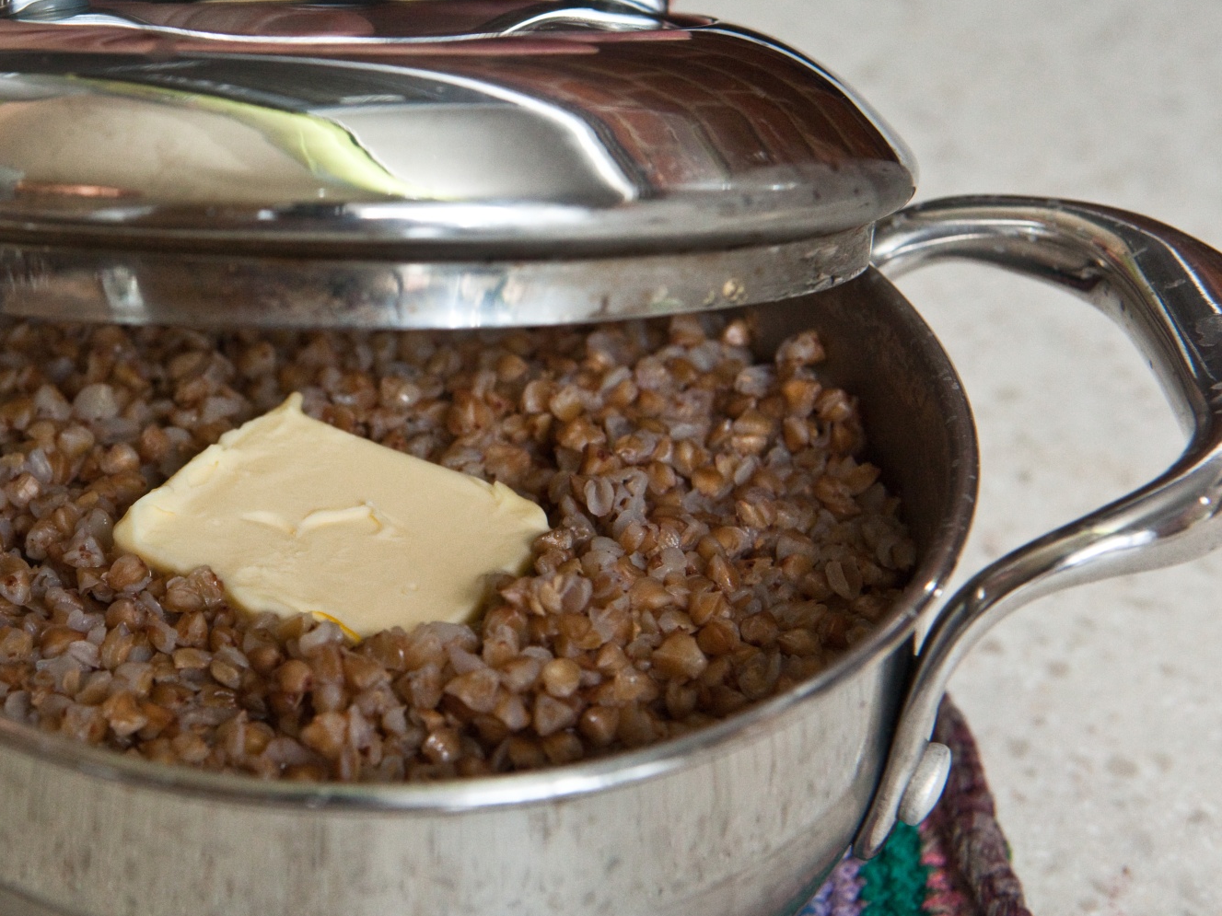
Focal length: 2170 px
Looking at this picture, how long is the pat of butter (inches)? Answer in a sentence.
Answer:
The length of the pat of butter is about 2.2 inches.
depth from camera for the pot rim
(in inches) Tell me briefly.
Answer:
The camera depth at the pot rim is 9.2 inches.
How far is the cooked buckwheat from where the picture was taken (inches)? Tell me briefly.
Answer:
The cooked buckwheat is at a depth of 11.5 inches.
